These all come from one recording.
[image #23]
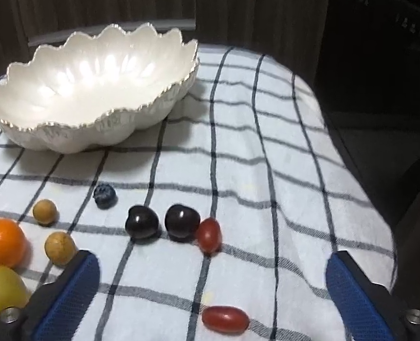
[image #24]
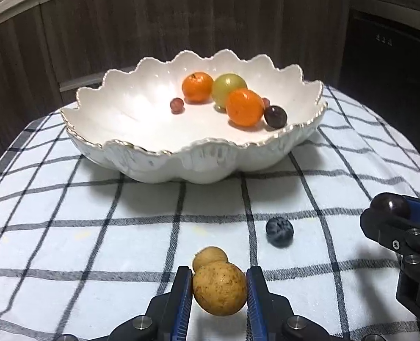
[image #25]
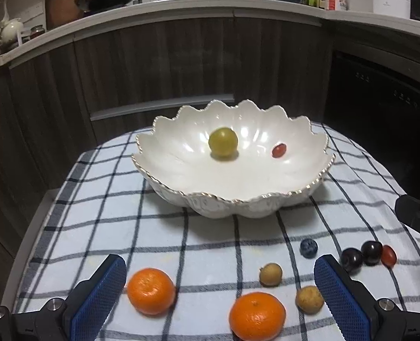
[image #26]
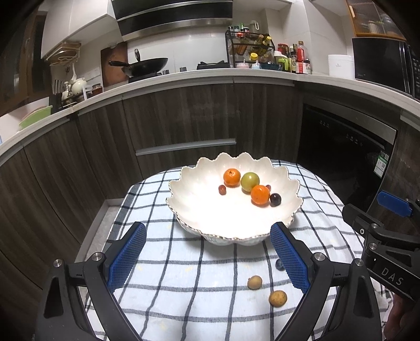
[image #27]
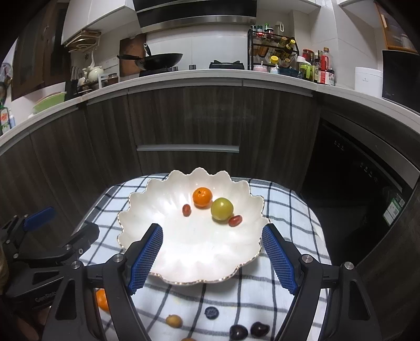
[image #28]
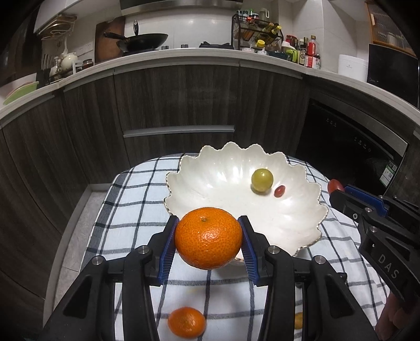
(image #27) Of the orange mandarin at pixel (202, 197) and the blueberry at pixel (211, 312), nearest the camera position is the blueberry.
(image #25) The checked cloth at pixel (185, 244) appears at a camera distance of 25.5 centimeters.
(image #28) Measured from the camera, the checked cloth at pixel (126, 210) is 28.7 centimeters away.
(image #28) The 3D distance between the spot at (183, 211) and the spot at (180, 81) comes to 61.7 centimeters.
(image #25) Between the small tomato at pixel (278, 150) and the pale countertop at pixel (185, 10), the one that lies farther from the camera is the pale countertop.
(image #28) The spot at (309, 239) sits 18.9 centimeters from the camera.
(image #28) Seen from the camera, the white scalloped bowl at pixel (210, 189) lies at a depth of 33.7 centimeters.
